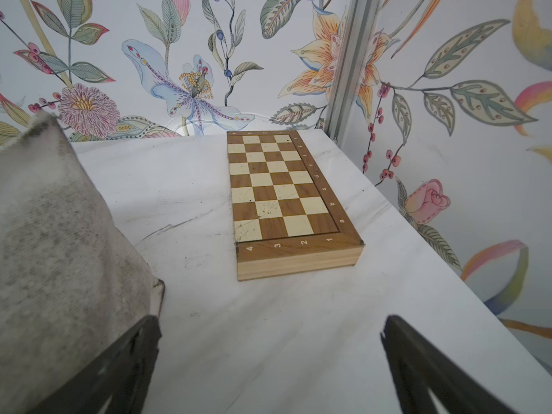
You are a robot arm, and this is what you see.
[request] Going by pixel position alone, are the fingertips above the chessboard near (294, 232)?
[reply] No.
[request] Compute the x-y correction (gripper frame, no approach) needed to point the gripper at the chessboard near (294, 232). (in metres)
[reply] You'd move 0.022 metres right and 0.041 metres down.
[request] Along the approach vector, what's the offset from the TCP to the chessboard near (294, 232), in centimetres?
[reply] The chessboard near (294, 232) is 12.8 centimetres ahead.
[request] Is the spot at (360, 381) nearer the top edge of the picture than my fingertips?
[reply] No.
